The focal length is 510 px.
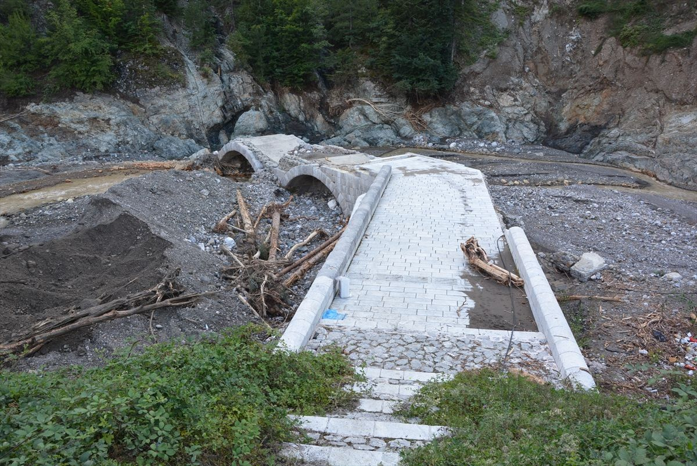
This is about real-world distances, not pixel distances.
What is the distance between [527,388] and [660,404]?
3.47 ft

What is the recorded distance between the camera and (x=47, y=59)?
24.0 meters

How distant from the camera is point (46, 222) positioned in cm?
1317

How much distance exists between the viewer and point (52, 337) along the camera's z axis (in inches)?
286

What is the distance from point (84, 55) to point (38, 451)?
81.6 ft

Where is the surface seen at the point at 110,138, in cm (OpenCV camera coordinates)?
(-1124, -445, 2397)

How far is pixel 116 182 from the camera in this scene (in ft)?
57.8

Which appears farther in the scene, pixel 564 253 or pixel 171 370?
pixel 564 253

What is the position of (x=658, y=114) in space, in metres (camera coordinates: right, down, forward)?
(14.28, -5.47, 23.44)

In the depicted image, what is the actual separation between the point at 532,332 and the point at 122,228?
827 centimetres

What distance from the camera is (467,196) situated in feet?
42.0

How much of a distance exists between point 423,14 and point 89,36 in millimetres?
17037

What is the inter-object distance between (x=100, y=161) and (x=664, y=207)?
21592 mm

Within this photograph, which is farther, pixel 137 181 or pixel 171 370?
pixel 137 181

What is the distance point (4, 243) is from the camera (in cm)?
1162

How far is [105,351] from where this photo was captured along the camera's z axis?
7.10m

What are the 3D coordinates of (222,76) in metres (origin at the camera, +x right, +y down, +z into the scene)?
(-7.04, -8.70, 28.36)

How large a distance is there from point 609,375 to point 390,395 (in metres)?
3.20

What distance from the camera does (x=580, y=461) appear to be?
3324 mm

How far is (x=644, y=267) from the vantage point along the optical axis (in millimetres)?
10398

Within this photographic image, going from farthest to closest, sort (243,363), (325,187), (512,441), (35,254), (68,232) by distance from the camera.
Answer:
(325,187) → (68,232) → (35,254) → (243,363) → (512,441)

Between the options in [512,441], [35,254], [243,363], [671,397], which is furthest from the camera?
[35,254]

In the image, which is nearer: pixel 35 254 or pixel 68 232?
pixel 35 254
